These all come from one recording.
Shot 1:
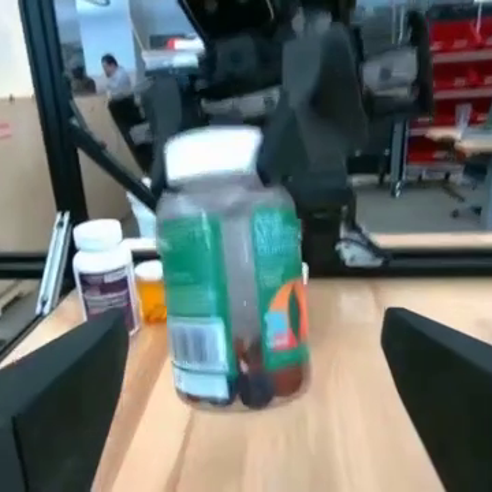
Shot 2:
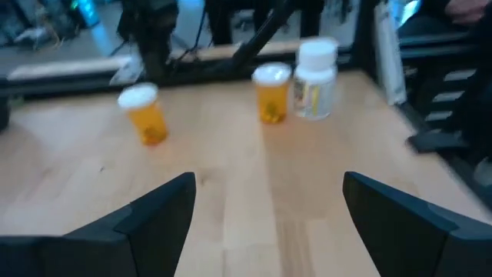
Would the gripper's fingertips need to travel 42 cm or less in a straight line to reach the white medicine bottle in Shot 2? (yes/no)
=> Yes
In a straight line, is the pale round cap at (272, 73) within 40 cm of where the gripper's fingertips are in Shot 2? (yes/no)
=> Yes
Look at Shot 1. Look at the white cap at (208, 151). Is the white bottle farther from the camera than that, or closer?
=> farther
